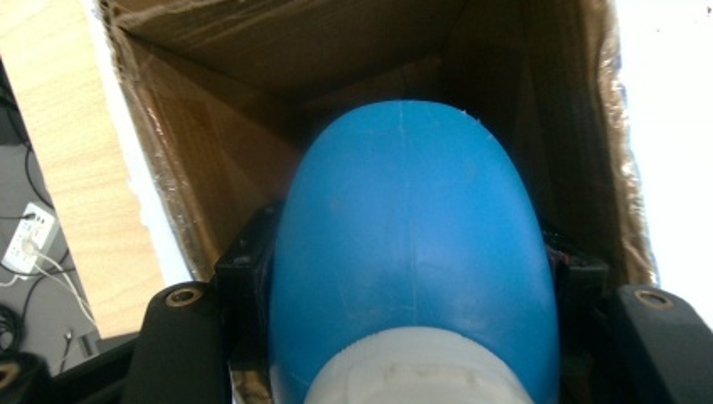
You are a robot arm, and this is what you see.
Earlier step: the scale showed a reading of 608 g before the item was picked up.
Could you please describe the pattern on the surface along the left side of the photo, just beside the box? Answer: Light wood grain
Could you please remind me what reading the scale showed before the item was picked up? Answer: The scale showed a reading of 608 g.
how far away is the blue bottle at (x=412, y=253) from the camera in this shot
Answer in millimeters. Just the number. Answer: 67
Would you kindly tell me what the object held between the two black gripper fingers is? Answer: A blue bottle with a white cap
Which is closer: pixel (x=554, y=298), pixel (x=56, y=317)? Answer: pixel (x=554, y=298)
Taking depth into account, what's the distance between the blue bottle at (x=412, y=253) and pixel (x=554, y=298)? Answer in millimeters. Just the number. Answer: 32
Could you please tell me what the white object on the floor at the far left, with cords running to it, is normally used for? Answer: Supplying power to plugged-in devices
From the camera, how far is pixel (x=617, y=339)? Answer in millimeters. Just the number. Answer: 63
